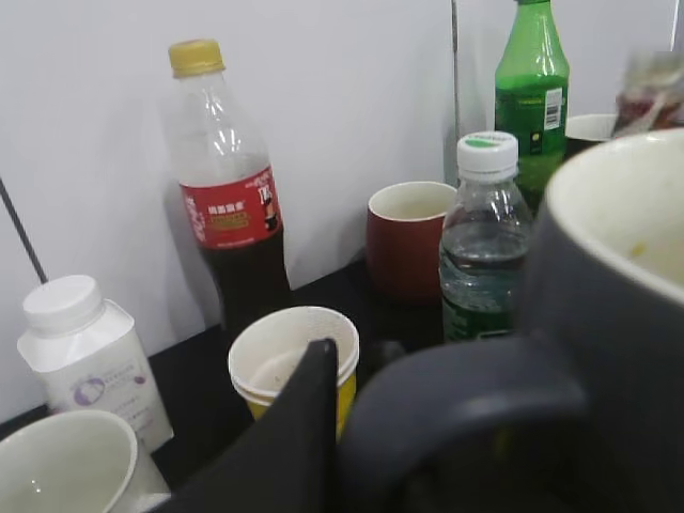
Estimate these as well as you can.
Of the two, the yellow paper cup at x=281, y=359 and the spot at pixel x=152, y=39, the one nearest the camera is the yellow paper cup at x=281, y=359.
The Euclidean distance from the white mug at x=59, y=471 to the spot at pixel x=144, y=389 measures 5.9 centimeters.
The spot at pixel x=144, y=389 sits 28.5 centimeters from the camera.
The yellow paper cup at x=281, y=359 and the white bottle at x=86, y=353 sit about 9.5 centimeters from each other.
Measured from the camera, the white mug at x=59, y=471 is 23.2 centimeters away.
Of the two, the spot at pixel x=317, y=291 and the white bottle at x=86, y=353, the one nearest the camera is the white bottle at x=86, y=353.
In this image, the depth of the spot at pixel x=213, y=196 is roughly 29.2 centimeters.
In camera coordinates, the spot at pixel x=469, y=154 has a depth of 25.4 centimeters.
